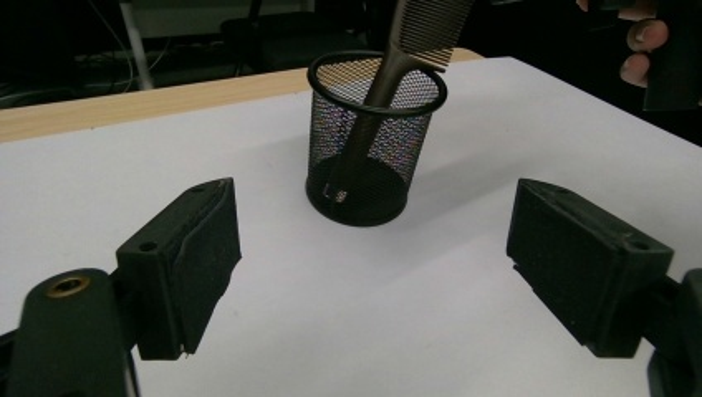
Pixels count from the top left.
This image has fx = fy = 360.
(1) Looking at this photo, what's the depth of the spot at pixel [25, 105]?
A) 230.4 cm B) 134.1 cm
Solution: B)
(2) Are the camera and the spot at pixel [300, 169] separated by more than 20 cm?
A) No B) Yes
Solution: B)
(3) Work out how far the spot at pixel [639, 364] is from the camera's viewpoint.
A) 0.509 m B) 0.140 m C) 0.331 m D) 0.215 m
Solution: D)
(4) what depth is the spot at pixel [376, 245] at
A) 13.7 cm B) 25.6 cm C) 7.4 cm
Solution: B)
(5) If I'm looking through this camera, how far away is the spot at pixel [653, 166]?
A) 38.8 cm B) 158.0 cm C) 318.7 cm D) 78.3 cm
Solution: A)
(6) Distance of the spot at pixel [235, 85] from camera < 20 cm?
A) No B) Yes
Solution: A)
